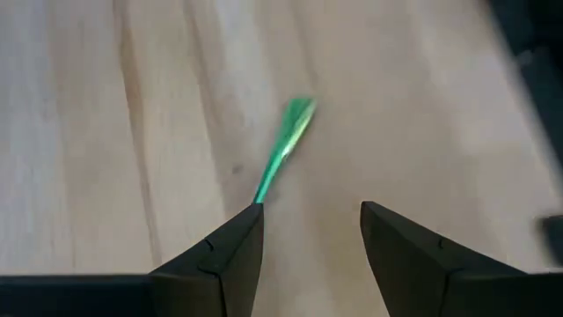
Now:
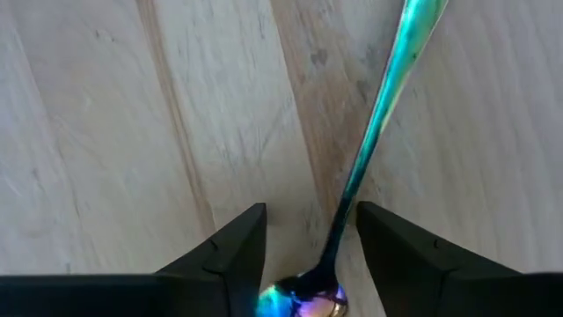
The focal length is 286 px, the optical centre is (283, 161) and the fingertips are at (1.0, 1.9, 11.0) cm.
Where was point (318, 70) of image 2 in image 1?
[236, 178]
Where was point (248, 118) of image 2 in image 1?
[193, 208]
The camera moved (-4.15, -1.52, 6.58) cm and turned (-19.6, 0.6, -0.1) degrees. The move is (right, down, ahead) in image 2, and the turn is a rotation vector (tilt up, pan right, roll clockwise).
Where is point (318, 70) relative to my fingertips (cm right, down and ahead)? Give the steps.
Same point in image 1: (236, 178)
Lens distortion: small
Without the rotation = (236, 178) rotated by (19.6, -0.6, 0.1) degrees = (231, 78)
Shift in x = 231 - 318 = -87 px
Pixels from centre = 231 - 283 = -52 px
Depth = (focal length × move right - pixels from centre × move ahead) / shift = (286 × (-4.15) - (-52) × 6.58) / (-87) = (-1186.9 - (-342.16)) / (-87) = -844.74 / (-87) = 9.7 cm
Right of the camera = (x - centre x) × depth / focal length = (318 - 283) × 9.7 / 286 = 1.2 cm
Down from the camera = (y - centre y) × depth / focal length = (70 - 161) × 9.7 / 286 = -3.1 cm
Offset = (right, down, depth) - fingertips = (1.2, -3.1, 9.7) - (1.0, 1.9, 11.0) = (0.2, -5.0, -1.3) cm
Between the fingers? no
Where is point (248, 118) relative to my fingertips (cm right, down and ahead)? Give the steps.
Same point in image 1: (193, 208)
Lens distortion: small
Without the rotation = (193, 208) rotated by (19.6, -0.6, 0.1) degrees = (189, 109)
Shift in x = 189 - 248 = -59 px
Pixels from centre = 189 - 283 = -94 px
Depth = (focal length × move right - pixels from centre × move ahead) / shift = (286 × (-4.15) - (-94) × 6.58) / (-59) = (-1186.9 - (-618.52)) / (-59) = -568.38 / (-59) = 9.6 cm
Right of the camera = (x - centre x) × depth / focal length = (248 - 283) × 9.6 / 286 = -1.2 cm
Down from the camera = (y - centre y) × depth / focal length = (118 - 161) × 9.6 / 286 = -1.4 cm
Offset = (right, down, depth) - fingertips = (-1.2, -1.4, 9.6) - (1.0, 1.9, 11.0) = (-2.2, -3.3, -1.4) cm
Between the fingers? no
